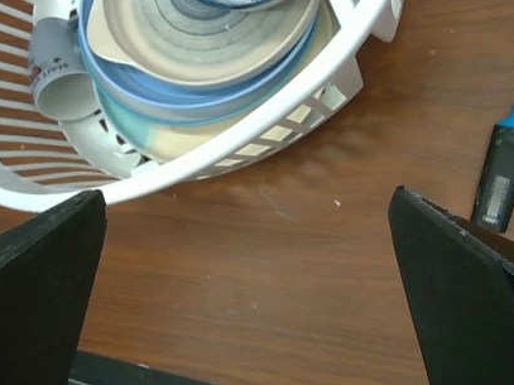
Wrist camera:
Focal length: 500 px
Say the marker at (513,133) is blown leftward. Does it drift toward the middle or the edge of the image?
the middle
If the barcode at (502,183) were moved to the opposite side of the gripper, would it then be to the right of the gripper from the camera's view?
no
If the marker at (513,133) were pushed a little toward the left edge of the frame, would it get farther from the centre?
no
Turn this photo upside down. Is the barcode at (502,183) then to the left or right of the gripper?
left
